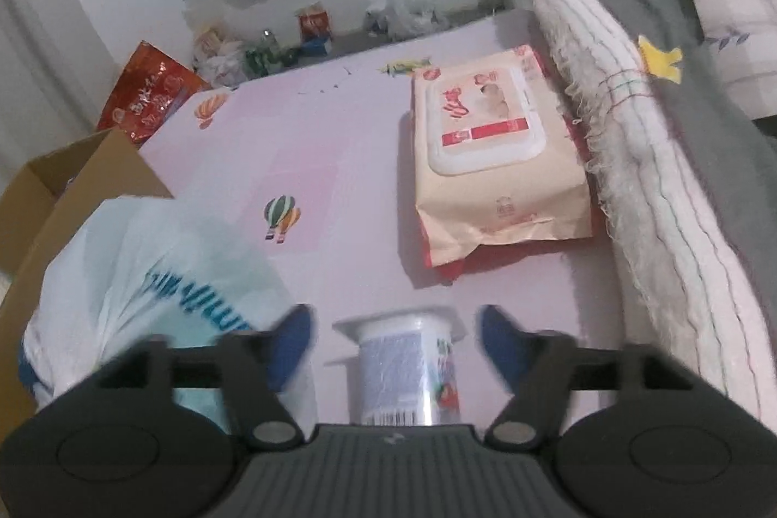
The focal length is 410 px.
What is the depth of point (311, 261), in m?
0.300
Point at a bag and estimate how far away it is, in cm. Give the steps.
Pixel: (498, 164)
Endpoints: (415, 168), (572, 137)
Size in the image = sqrt((572 - 415)**2 + (168 - 137)**2) = 160 px
True size ~ 10.1 cm
Distance from the camera = focal length * true size / size in the image = 410 * 10.1 / 160 = 25.9 cm
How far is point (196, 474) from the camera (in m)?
0.043
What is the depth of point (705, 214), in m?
0.150
